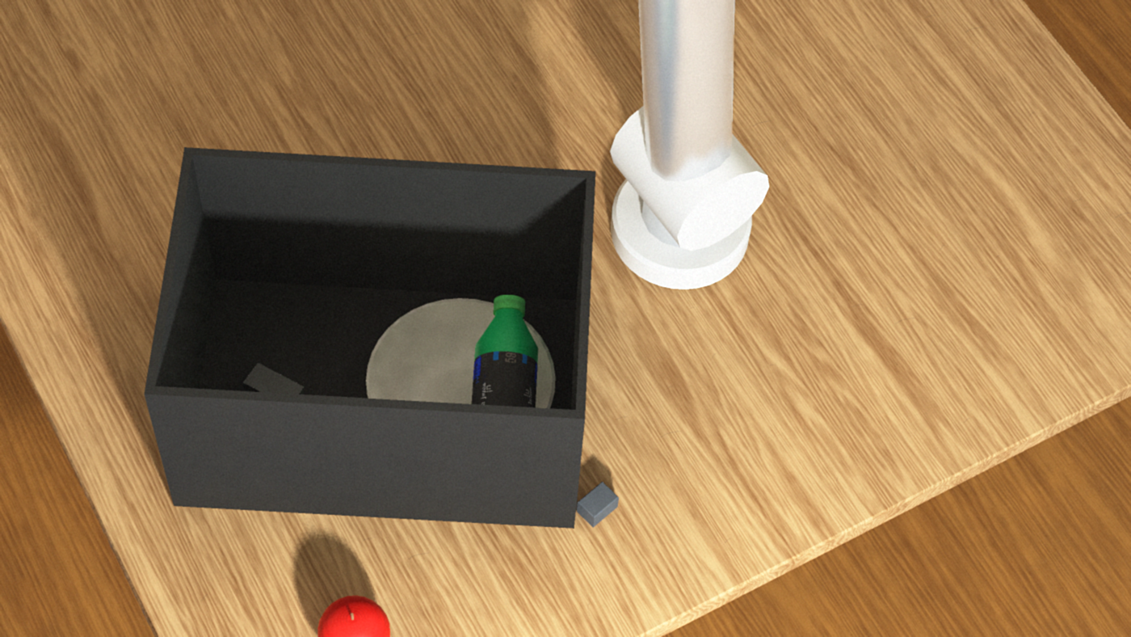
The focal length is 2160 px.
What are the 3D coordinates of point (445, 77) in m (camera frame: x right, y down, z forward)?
(-0.129, -0.259, 2.318)

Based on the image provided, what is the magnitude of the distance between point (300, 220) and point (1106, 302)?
821 millimetres

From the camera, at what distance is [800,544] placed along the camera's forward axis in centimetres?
205.2

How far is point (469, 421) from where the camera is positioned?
187.5 cm

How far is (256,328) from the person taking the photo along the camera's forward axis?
214.6 cm

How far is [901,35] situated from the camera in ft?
7.780

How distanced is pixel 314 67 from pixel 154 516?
0.547 meters

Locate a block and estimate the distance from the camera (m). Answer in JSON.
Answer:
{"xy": [597, 504], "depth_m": 2.039}

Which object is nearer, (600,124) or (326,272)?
(326,272)

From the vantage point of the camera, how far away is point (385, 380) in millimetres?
2090

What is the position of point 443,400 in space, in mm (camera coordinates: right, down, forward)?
(-119, 80, 2108)

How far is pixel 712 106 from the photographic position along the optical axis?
196.5 cm

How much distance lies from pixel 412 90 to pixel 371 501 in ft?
1.654

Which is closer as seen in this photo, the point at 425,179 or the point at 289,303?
the point at 425,179

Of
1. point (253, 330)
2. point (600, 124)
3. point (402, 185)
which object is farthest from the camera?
point (600, 124)

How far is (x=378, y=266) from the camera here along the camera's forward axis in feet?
7.016

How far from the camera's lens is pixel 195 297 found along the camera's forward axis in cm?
205.0

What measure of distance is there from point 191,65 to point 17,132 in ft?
0.645
